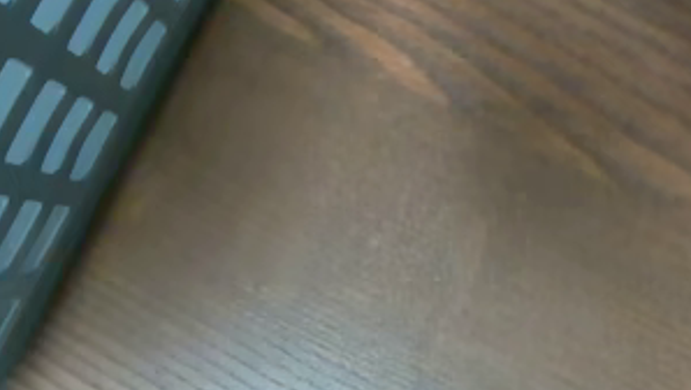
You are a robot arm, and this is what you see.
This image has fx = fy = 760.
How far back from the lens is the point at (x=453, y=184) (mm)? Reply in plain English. In this image, the depth of the point at (x=453, y=184) is roughly 312 mm.
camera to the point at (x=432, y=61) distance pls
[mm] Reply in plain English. From the lens, the point at (x=432, y=61) is about 320 mm away.
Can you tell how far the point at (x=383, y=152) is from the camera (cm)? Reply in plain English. Measured from the camera, the point at (x=383, y=152) is 31.8 cm away.
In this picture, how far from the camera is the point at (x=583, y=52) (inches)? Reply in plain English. The point at (x=583, y=52) appears at a camera distance of 12.3 in.
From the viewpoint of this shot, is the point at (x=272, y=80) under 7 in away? No
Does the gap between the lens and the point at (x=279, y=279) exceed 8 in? Yes
